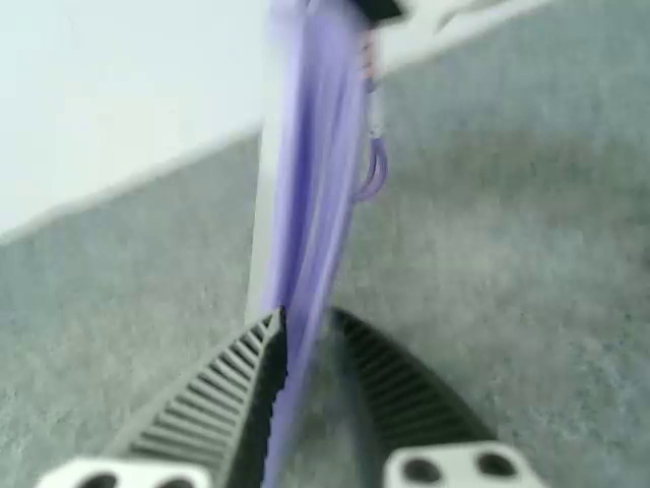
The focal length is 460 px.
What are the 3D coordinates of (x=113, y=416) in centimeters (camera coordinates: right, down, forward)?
(-13.5, 11.1, 29.8)

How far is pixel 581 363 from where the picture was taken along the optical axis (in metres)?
0.26

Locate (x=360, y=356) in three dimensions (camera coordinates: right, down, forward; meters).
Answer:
(0.009, 0.026, 0.107)

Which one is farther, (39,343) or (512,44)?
(512,44)

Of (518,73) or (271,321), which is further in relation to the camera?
(518,73)

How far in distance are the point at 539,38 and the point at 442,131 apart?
0.20m

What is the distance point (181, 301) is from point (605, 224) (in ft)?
1.03

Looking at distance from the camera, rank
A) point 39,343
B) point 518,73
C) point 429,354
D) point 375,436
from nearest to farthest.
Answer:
point 375,436
point 429,354
point 39,343
point 518,73

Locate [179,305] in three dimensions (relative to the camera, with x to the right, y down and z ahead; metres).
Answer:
(-0.110, 0.047, 0.354)

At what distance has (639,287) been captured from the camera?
28.3cm

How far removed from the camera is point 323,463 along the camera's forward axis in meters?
0.25

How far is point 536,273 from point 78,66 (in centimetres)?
42.0

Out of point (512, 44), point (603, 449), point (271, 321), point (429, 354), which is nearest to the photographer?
point (271, 321)

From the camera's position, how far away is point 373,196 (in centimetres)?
39.5

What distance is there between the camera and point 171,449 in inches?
3.13

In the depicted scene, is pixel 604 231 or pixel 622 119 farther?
pixel 622 119

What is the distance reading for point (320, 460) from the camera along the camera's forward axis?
0.823 feet

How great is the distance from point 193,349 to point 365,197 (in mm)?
186

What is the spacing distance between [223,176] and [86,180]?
0.471ft

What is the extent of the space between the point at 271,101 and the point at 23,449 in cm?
39.1

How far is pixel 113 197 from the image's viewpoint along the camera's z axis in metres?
0.48

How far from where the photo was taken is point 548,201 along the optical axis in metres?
0.35

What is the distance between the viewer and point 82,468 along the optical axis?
0.07m
